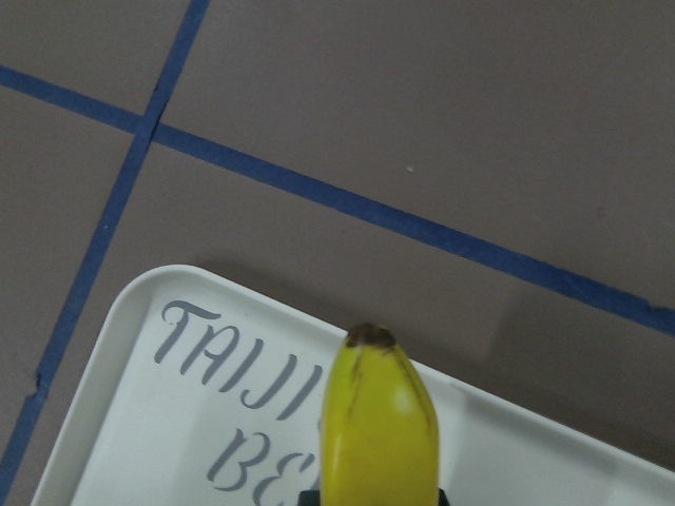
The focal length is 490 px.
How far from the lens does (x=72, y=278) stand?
0.237 m

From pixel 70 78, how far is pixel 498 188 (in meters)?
0.219

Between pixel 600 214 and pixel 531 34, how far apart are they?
8.4 cm

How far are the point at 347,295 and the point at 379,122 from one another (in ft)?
0.258

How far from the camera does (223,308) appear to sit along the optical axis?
0.220 m

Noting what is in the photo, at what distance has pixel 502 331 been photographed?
201 mm

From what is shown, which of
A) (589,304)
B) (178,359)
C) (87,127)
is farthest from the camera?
(87,127)

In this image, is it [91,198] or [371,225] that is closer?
[371,225]

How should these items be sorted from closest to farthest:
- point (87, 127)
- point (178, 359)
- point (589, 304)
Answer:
point (589, 304), point (178, 359), point (87, 127)

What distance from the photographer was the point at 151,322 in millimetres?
225

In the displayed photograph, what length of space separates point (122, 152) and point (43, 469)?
155mm

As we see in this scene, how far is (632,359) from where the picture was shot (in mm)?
192

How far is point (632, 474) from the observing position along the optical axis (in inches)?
7.22

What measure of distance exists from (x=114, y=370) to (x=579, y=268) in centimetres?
20.7

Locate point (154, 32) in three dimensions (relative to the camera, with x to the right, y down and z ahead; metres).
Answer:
(-0.092, -0.112, 0.245)

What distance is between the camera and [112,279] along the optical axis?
234 mm

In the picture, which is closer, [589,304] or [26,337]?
[589,304]

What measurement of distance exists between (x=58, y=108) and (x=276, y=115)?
11.7 cm

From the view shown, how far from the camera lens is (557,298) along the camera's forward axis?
0.653 ft

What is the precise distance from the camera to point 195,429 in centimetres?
21.6

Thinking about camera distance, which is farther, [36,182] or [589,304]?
[36,182]

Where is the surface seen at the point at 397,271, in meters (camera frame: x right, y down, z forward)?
(0.025, 0.007, 0.211)

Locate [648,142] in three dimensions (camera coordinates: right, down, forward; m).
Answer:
(0.127, -0.046, 0.200)
